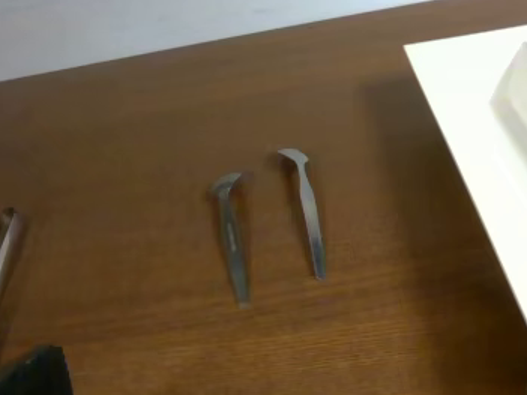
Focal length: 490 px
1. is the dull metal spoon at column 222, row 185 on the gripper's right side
nope
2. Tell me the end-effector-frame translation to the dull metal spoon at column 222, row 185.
6.2 cm left, then 8.6 cm down, then 27.0 cm forward
